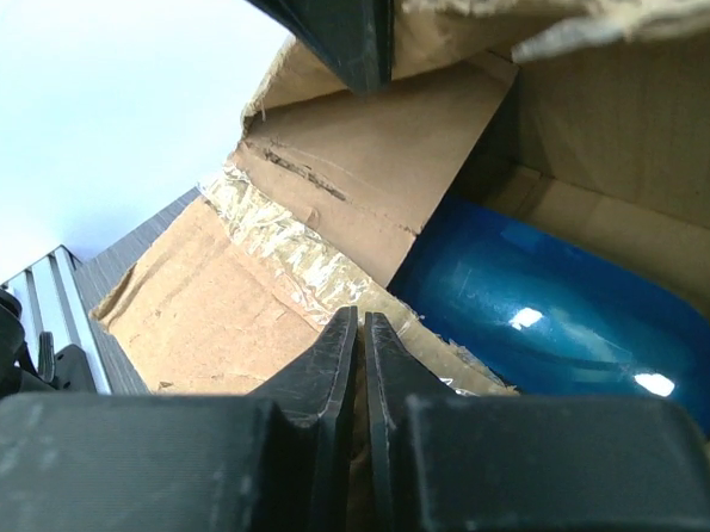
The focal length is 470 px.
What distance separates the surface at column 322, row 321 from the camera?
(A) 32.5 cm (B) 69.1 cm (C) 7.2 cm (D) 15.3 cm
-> (D) 15.3 cm
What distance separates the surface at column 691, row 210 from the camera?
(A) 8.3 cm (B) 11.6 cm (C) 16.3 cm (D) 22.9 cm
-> (C) 16.3 cm
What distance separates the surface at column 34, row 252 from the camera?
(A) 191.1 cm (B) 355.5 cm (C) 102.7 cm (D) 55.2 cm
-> (D) 55.2 cm
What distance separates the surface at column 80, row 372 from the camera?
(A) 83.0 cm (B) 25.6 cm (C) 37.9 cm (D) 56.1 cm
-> (C) 37.9 cm
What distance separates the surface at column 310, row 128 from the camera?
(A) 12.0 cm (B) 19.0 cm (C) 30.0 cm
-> (B) 19.0 cm
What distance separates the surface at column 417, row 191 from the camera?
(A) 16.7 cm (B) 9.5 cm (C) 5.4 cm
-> (A) 16.7 cm
